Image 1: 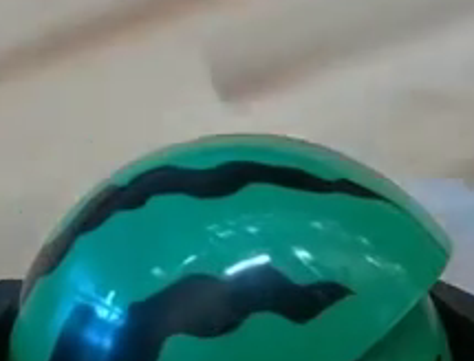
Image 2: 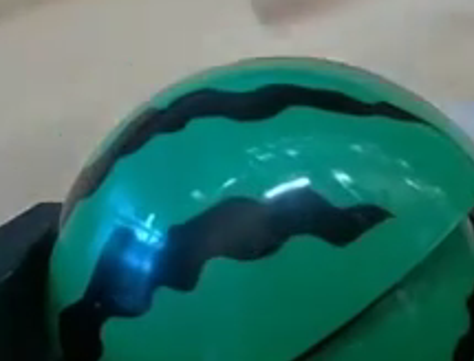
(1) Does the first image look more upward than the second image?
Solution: yes
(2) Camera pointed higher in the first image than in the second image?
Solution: yes
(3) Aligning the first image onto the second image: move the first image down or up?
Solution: up
